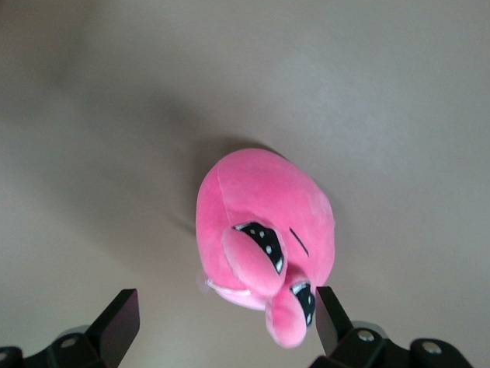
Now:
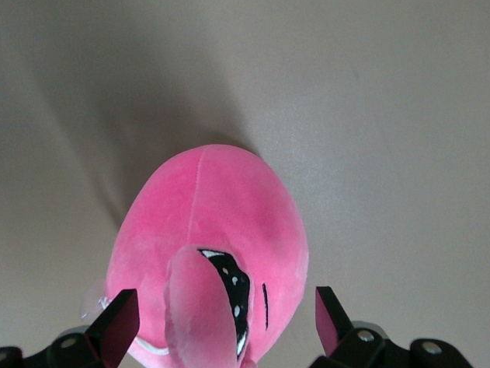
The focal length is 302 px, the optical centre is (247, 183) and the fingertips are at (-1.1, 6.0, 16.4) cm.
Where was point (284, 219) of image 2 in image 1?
[286, 182]
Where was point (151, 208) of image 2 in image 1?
[205, 217]
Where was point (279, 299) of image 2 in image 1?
[307, 232]
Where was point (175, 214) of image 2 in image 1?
[217, 214]
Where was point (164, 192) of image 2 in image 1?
[207, 204]
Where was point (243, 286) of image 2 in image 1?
[270, 236]
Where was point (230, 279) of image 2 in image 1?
[258, 235]
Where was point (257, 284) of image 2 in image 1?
[284, 230]
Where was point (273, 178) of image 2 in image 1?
[269, 159]
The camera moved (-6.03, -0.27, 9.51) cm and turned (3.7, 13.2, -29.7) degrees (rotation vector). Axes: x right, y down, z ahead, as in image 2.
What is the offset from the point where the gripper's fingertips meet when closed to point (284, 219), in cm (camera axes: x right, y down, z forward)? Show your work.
Same point in image 1: (286, 182)
Lens distortion: small
Without the rotation = (286, 182) rotated by (-3.7, -13.2, 29.7) degrees = (210, 202)
Parallax in x = 210 − 284 = -74 px
Pixels from centre = 210 − 247 = -37 px
Depth = (focal length × move right − pixels from centre × move ahead) / parallax = (302 × (-6.03) − (-37) × 9.51) / (-74) = (-1821.06 − (-351.87)) / (-74) = -1469.19 / (-74) = 19.9 cm
Right of the camera = (x − centre x) × depth / focal length = (284 − 247) × 19.9 / 302 = 2.4 cm
Down from the camera = (y − centre y) × depth / focal length = (219 − 183) × 19.9 / 302 = 2.4 cm
Offset = (right, down, depth) − fingertips = (2.4, 2.4, 19.9) − (-1.1, 6.0, 16.4) = (3.5, -3.6, 3.5) cm
Between the fingers? no
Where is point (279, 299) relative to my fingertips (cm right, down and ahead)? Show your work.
Same point in image 1: (307, 232)
Lens distortion: small
Without the rotation = (307, 232) rotated by (-3.7, -13.2, 29.7) degrees = (203, 257)
Parallax in x = 203 − 279 = -76 px
Pixels from centre = 203 − 247 = -44 px
Depth = (focal length × move right − pixels from centre × move ahead) / parallax = (302 × (-6.03) − (-44) × 9.51) / (-76) = (-1821.06 − (-418.44)) / (-76) = -1402.62 / (-76) = 18.5 cm
Right of the camera = (x − centre x) × depth / focal length = (279 − 247) × 18.5 / 302 = 2.0 cm
Down from the camera = (y − centre y) × depth / focal length = (299 − 183) × 18.5 / 302 = 7.1 cm
Offset = (right, down, depth) − fingertips = (2.0, 7.1, 18.5) − (-1.1, 6.0, 16.4) = (3.1, 1.1, 2.1) cm
Between the fingers? no
